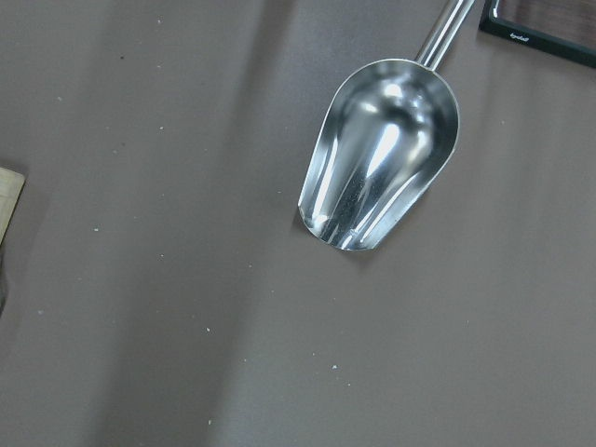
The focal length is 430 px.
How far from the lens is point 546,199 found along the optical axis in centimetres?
35.8

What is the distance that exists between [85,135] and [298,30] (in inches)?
7.69

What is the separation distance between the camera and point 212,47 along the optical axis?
0.358 metres

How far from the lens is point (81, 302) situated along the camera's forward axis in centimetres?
33.1

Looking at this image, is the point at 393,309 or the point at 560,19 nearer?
the point at 393,309

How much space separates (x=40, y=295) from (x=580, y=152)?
454mm

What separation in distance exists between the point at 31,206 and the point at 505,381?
0.398 m

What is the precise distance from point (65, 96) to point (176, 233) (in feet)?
0.472

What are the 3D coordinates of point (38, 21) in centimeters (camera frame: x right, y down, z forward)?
(-21.5, -16.5, 35.3)

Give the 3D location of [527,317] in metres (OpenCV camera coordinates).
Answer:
(0.184, 0.077, 0.347)

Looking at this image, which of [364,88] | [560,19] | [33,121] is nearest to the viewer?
[364,88]

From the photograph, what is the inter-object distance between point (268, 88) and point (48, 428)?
1.026 ft

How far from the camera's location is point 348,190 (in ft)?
1.081

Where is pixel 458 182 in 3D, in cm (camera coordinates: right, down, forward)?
(13.2, -3.3, 35.6)

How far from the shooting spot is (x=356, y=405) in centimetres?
33.3

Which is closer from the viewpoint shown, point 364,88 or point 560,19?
point 364,88

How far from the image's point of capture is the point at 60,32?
1.159 ft

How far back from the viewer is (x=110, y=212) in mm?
340

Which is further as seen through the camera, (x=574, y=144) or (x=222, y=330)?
(x=574, y=144)

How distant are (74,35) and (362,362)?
0.353 m

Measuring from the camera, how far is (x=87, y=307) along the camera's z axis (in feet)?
1.086

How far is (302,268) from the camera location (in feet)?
1.123

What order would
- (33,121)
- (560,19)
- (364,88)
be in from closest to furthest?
(364,88) → (33,121) → (560,19)
